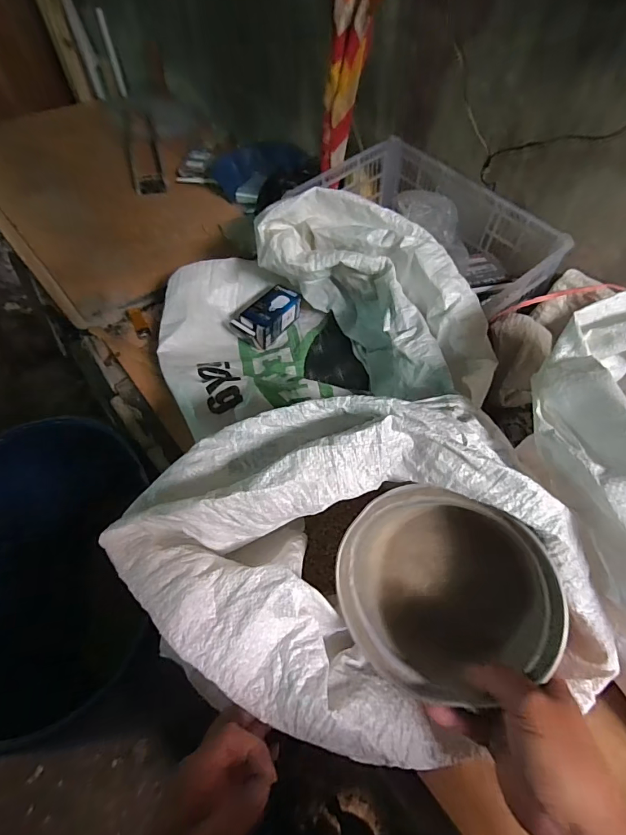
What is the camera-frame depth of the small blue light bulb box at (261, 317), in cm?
75.6
